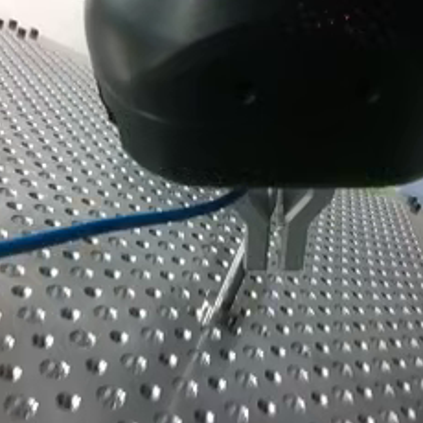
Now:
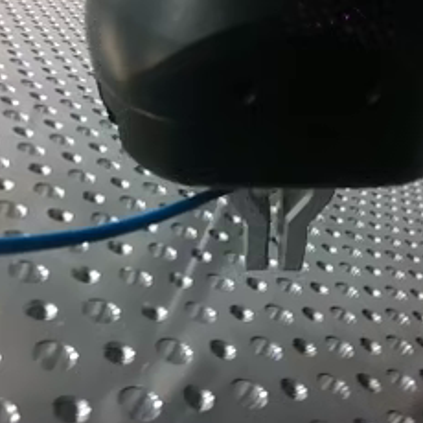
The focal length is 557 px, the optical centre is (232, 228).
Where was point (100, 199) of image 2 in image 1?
[77, 397]
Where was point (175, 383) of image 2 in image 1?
out of view
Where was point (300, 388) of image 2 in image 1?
out of view
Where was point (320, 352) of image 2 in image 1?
out of view
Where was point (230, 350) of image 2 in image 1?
out of view
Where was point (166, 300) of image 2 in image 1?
out of view
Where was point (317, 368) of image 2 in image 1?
out of view
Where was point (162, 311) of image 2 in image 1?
out of view
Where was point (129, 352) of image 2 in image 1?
out of view
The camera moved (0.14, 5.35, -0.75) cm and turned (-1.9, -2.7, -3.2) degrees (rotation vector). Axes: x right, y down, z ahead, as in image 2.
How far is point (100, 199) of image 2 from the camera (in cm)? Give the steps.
Same point in image 1: (77, 397)
Lens distortion: small
Without the rotation = (77, 397) rotated by (1.9, 2.7, 3.2) degrees = (98, 367)
Parallax in y = 367 - 199 = 168 px
Pixels from centre = 367 - 228 = 139 px
Depth = (focal length * move down - pixels from centre * move ahead) / parallax = (557 * 5.35 - 139 * (-0.75)) / 168 = (2979.95 - (-104.25)) / 168 = 3084.2 / 168 = 18.4 cm
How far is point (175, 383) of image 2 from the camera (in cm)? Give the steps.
Same point in image 1: out of view, so can't triangulate
Depth ~ 12.2 cm
